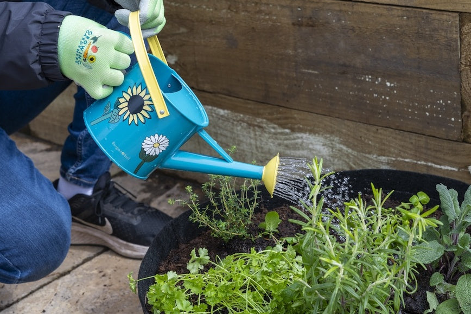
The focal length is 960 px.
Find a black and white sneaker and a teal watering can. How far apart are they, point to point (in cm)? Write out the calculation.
Black and white sneaker: at (114, 220), depth ≈ 185.9 cm
Teal watering can: at (160, 121), depth ≈ 135.4 cm
Offset across the image ≈ 21.6 cm
Depth offset = 185.9 − 135.4 = 50.5 cm
Distance = √(offset across the image² + depth offset²) = √(21.6² + 50.5²) = 54.9 cm
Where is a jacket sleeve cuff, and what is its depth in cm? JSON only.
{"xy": [51, 45], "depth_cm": 139.4}
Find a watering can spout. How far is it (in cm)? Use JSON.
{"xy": [224, 167], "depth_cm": 138.0}
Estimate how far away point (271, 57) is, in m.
1.788
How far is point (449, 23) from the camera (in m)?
1.544
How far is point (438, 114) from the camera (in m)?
1.626
